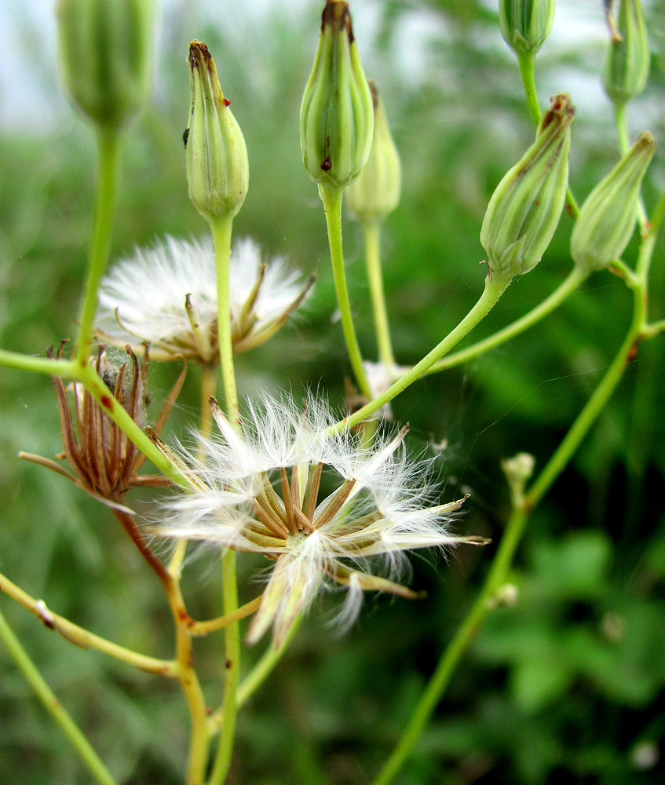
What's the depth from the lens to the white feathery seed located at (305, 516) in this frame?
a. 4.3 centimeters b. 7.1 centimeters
b. 7.1 centimeters
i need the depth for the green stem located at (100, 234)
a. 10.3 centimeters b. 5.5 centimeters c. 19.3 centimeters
b. 5.5 centimeters
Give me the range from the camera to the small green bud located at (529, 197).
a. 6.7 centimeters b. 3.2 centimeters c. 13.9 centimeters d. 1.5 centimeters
a. 6.7 centimeters
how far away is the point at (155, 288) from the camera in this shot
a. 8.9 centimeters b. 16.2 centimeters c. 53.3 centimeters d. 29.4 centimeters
a. 8.9 centimeters
